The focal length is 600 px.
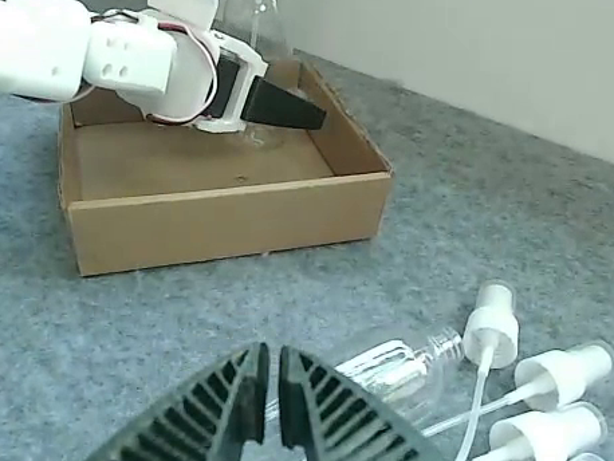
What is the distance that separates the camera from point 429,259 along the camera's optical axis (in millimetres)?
316

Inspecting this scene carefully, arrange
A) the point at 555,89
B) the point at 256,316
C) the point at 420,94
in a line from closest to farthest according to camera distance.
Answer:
the point at 256,316
the point at 555,89
the point at 420,94

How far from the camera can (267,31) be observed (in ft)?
1.143

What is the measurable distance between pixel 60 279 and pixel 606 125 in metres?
0.355

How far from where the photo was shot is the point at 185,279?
0.938ft

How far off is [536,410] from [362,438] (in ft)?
0.564

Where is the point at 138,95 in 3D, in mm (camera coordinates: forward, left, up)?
(291, 80, 64)

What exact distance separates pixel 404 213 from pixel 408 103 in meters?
0.144

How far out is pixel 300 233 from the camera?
0.302m

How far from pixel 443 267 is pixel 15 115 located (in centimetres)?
28.2

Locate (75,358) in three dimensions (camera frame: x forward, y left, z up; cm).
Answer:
(24.4, 9.3, -5.2)

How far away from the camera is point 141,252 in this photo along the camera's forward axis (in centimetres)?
27.8

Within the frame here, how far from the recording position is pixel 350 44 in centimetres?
49.4

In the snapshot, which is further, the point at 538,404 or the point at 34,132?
the point at 34,132

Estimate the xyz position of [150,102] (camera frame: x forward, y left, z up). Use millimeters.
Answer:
(298, 76, 62)

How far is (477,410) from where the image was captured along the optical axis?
9.51 inches

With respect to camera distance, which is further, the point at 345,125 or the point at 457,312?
the point at 345,125

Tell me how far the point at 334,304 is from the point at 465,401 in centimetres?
7.3

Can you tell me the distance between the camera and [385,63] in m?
0.484

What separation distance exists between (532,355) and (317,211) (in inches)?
4.70

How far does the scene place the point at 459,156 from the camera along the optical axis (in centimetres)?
40.4

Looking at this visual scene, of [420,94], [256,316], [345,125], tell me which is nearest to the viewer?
[256,316]
